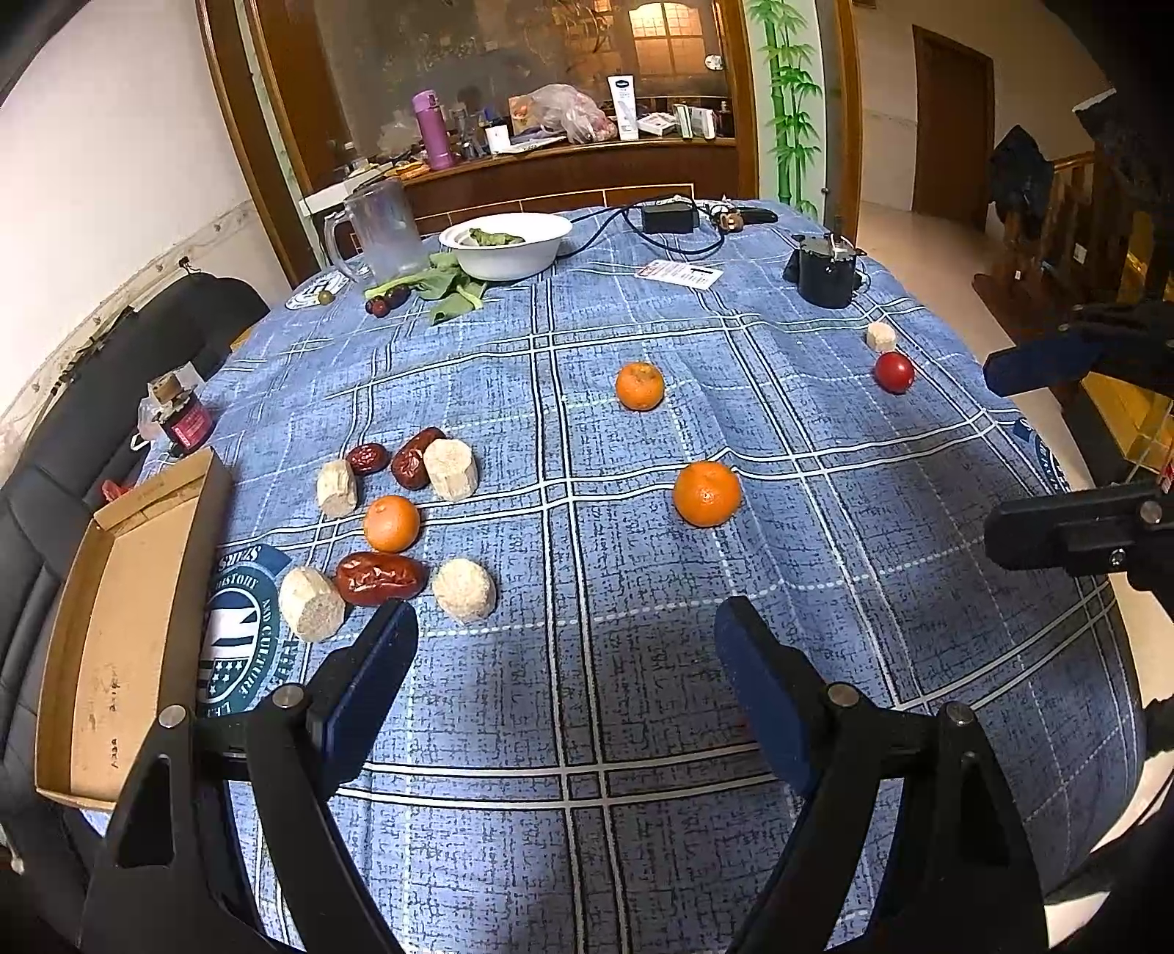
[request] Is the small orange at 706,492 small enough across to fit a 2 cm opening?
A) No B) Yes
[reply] A)
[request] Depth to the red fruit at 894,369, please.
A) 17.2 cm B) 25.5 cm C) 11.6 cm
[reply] B)
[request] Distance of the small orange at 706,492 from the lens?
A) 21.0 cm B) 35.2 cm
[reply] A)
